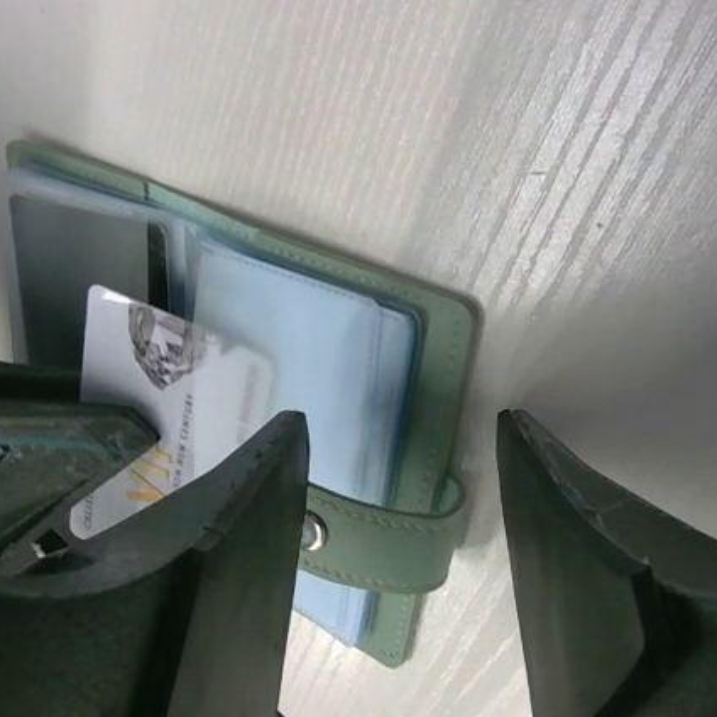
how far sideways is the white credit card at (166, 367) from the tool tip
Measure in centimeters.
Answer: Something like 6.1 cm left.
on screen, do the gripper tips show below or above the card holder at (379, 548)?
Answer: The gripper tips appear above the card holder at (379, 548) in the image.
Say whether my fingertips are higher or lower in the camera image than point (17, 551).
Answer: In the camera image, the fingertips appear higher than point (17, 551).
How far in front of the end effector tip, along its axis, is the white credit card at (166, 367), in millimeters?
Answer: I'd say 32 mm.
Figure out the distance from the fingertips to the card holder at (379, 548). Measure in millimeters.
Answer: Distance is 30 mm.
